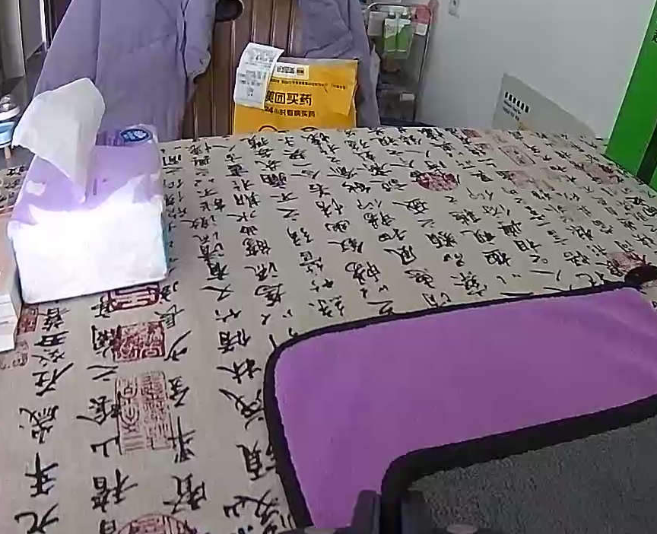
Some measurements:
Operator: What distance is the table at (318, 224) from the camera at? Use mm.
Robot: 442 millimetres
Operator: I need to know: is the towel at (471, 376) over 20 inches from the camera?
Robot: no
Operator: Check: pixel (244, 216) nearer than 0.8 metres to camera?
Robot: yes
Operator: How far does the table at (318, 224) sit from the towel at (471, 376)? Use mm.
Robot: 185 millimetres
